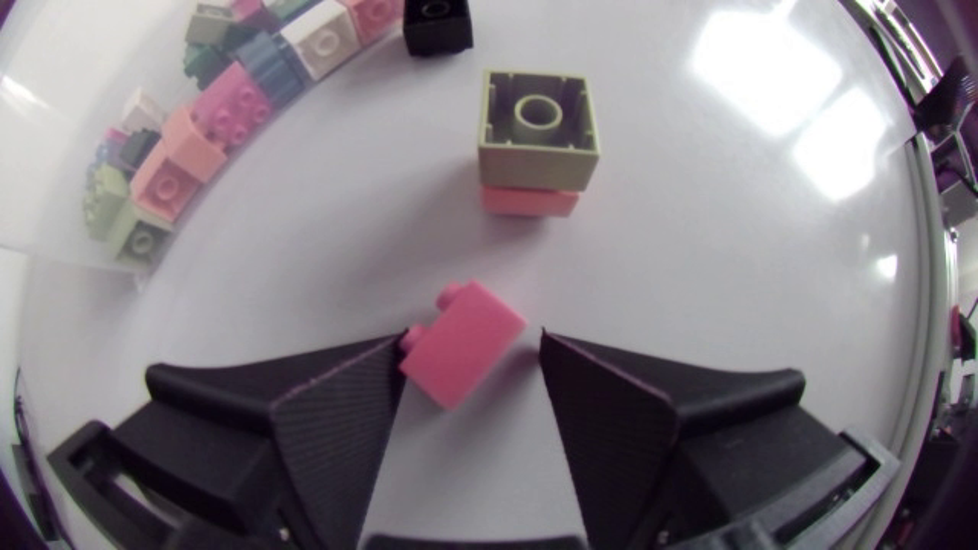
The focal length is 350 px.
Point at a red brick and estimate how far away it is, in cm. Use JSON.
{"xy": [460, 344], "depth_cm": 9.3}
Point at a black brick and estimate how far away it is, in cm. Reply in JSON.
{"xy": [436, 23], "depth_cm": 13.2}
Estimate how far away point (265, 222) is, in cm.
13.5
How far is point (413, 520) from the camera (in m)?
0.099
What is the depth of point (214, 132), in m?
0.125
